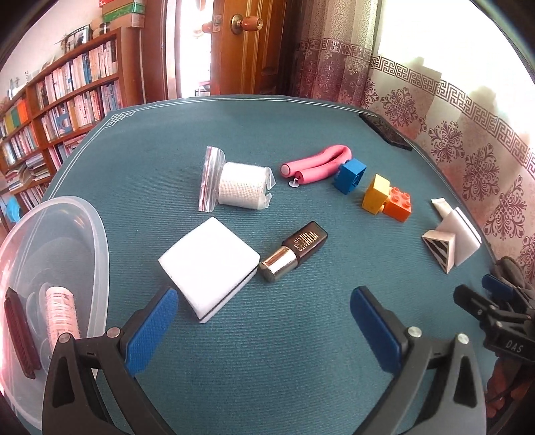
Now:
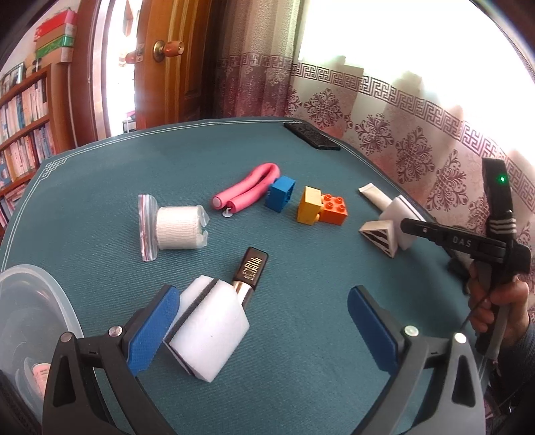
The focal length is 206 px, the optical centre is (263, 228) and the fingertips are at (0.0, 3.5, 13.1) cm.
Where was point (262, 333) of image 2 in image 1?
[302, 309]
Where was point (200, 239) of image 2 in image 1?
[263, 199]
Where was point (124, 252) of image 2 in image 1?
[180, 200]
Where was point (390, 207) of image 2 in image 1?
[451, 219]
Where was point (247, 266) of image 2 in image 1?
[301, 237]
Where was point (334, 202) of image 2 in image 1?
[400, 197]
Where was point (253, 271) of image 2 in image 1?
[305, 244]
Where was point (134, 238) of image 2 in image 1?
[193, 188]
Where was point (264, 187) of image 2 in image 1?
[335, 166]
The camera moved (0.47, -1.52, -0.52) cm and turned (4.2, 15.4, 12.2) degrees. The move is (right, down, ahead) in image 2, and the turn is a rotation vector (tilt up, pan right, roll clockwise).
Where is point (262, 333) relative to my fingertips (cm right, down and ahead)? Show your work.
In image 1: (302, 309)
Lens distortion: too large to triangulate
Estimated depth ≈ 14.2 cm
Right of the camera ≈ -0.1 cm
Down from the camera ≈ 8.0 cm
From the fingertips = (right, down, depth) - fingertips = (-0.1, 8.0, 14.2) - (0.0, 3.5, 13.1) = (-0.1, 4.5, 1.1) cm
Would closing now pinch that exact spot? no
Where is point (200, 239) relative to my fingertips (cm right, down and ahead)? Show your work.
In image 1: (263, 199)
Lens distortion: small
With the camera's turn undone = (263, 199) rotated by (-4.2, -15.4, -12.2) degrees = (202, 220)
Disparity in y = 220 - 239 = -19 px
Pixels from centre = 220 - 228 = -8 px
Depth = (focal length · move down - pixels from centre · move ahead) / disparity = (206 · (-1.52) - (-8) · (-0.52)) / (-19) = (-313.12 - 4.16) / (-19) = -317.28 / (-19) = 16.7 cm
Right of the camera ≈ -5.3 cm
Down from the camera ≈ 0.9 cm
From the fingertips = (right, down, depth) - fingertips = (-5.3, 0.9, 16.7) - (0.0, 3.5, 13.1) = (-5.3, -2.6, 3.6) cm
Would closing now pinch that exact spot? no
